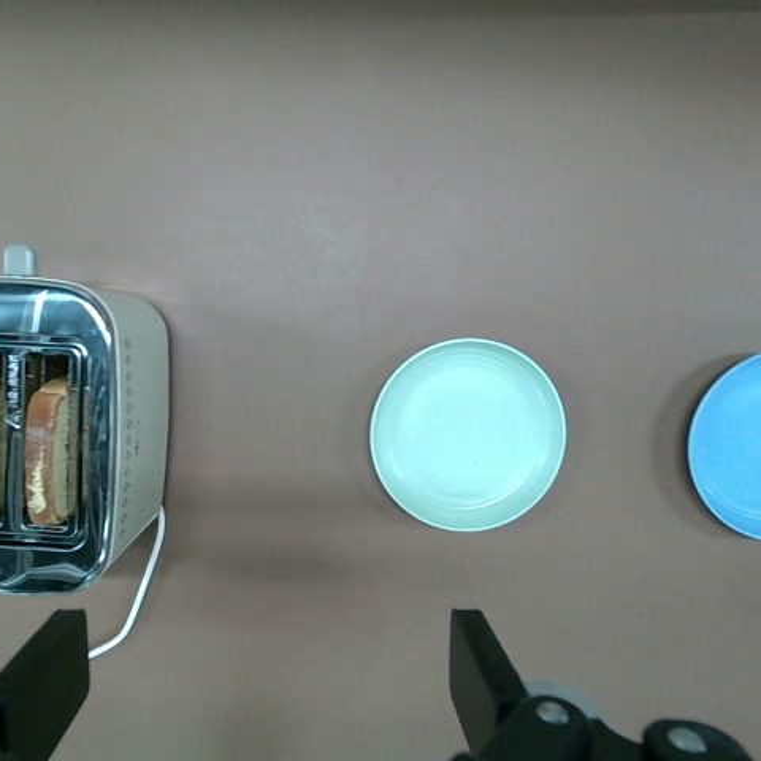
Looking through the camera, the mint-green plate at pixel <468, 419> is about 639 millimeters away.
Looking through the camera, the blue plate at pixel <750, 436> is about 636 millimeters away.
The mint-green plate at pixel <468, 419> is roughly 200 millimeters across.
